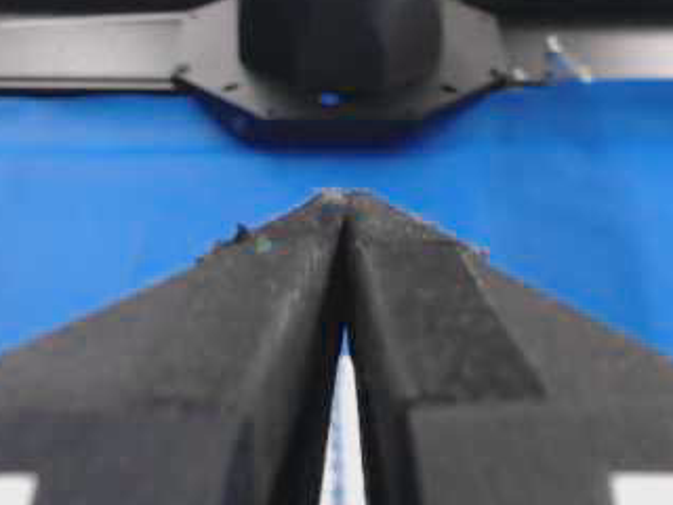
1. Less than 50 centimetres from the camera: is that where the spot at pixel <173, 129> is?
no
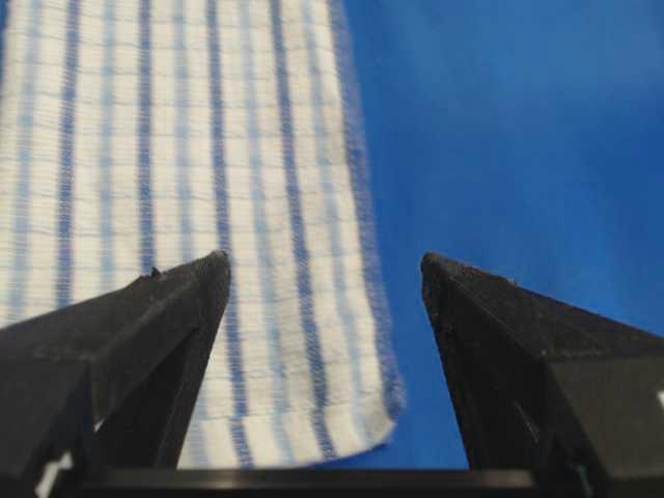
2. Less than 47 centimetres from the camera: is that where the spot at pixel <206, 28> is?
yes
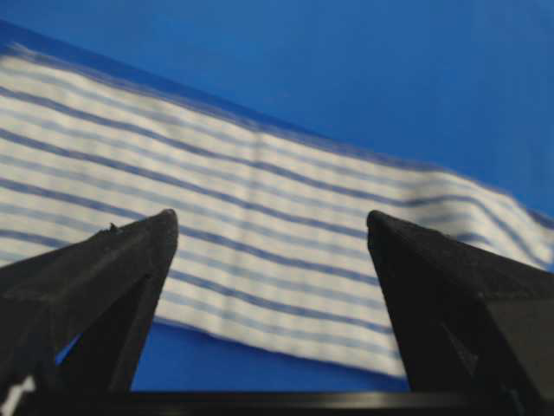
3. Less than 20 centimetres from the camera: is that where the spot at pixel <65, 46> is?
no
